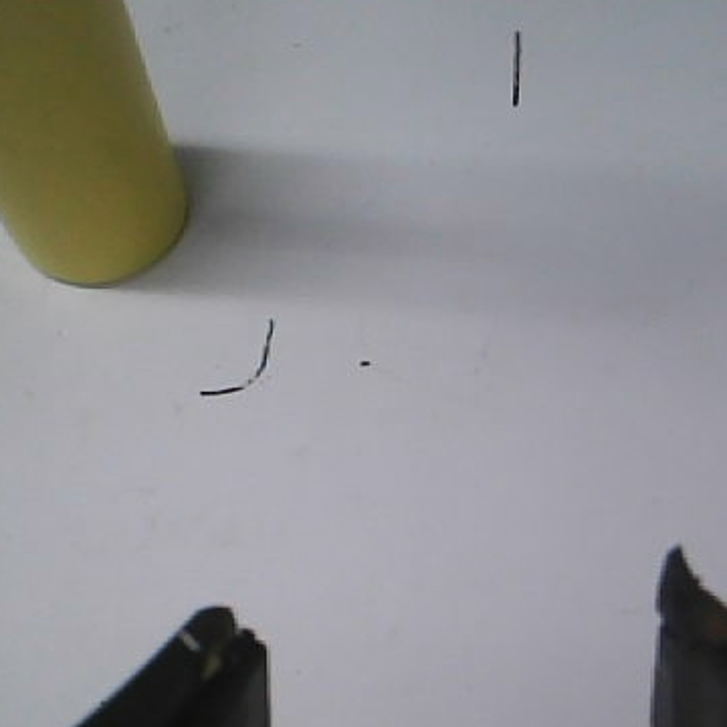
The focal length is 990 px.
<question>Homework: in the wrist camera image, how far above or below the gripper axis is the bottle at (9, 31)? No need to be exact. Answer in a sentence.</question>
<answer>In the end effector's frame, the bottle at (9, 31)'s up/down displacement from the approach line is 69 mm up.</answer>
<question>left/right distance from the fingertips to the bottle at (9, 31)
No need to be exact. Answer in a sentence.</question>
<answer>The sideways correction needed to align the end effector with the bottle at (9, 31) is 110 mm to the left.</answer>
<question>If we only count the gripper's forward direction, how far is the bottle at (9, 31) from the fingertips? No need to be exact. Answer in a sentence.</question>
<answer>The fingertips would come level with the bottle at (9, 31) after a forward move of 167 mm.</answer>
